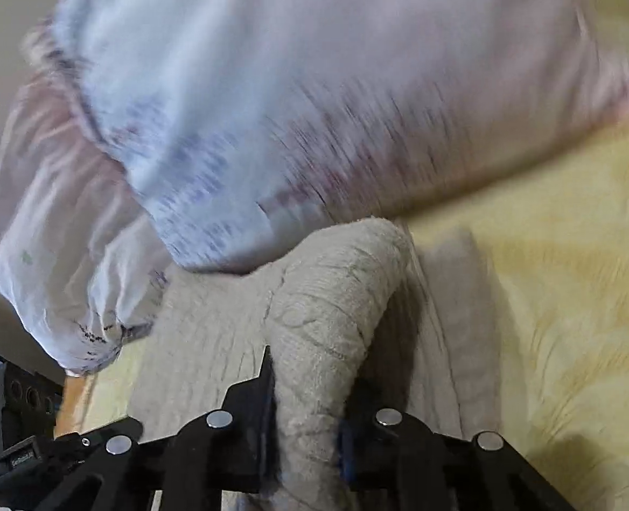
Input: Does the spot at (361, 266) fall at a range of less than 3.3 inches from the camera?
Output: No.
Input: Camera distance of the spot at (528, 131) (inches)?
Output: Approximately 6.0 inches.
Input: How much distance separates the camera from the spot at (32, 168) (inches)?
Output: Approximately 10.7 inches.
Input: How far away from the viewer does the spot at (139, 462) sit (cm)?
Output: Approximately 6.2 centimetres.
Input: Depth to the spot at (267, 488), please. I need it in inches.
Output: Approximately 2.9 inches.
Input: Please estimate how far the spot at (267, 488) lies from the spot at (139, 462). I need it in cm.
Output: Approximately 3.5 centimetres.
